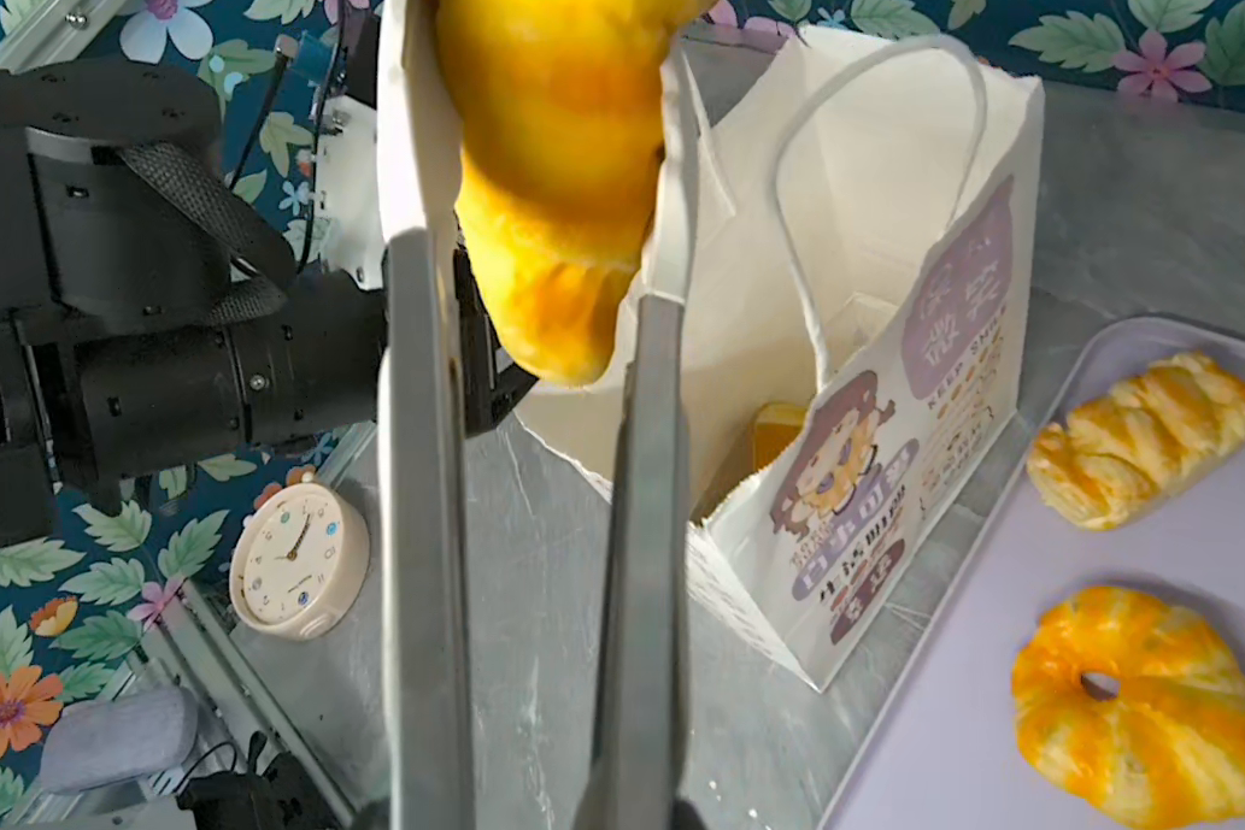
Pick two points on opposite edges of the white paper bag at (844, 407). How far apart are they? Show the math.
Physical size ≈ 31.6 cm
Opposite edges: (811, 684), (889, 44)
Apparent size = √((889 − 811)² + (684 − 44)²) = 645 px
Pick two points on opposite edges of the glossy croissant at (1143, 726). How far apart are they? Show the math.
Physical size ≈ 10.0 cm
Opposite edges: (1096, 807), (1206, 621)
Apparent size = √((1206 − 1096)² + (807 − 621)²) = 216 px
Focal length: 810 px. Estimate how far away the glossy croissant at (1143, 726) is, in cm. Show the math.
Depth = focal length × physical size ÷ apparent size = 810 × 10.0 ÷ 216 = 37.5 cm
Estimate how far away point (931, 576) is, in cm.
50.0
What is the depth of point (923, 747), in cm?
45.8
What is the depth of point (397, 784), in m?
0.07
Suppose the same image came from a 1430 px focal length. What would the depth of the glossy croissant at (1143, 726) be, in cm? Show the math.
Depth = focal length × physical size ÷ apparent size = 1430 × 10.0 ÷ 216 = 66.2 cm
